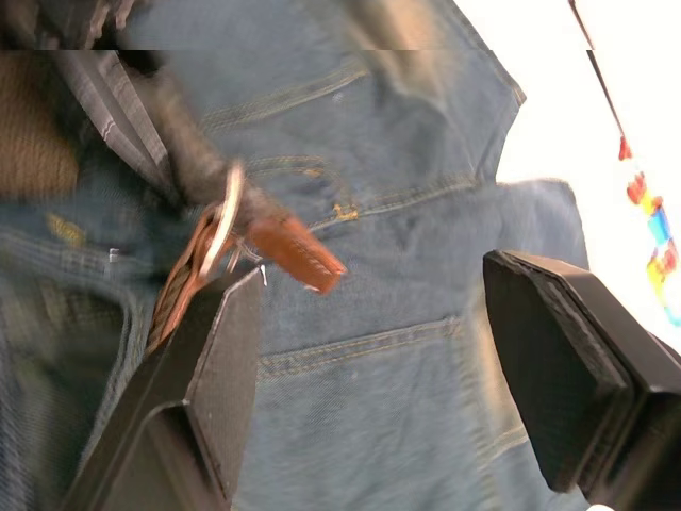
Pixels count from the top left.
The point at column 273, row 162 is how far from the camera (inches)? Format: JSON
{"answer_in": 9.4}
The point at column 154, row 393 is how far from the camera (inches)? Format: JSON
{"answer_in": 2.4}
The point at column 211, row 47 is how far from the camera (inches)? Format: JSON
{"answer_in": 9.3}
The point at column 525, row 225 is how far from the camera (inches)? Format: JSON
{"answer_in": 14.6}
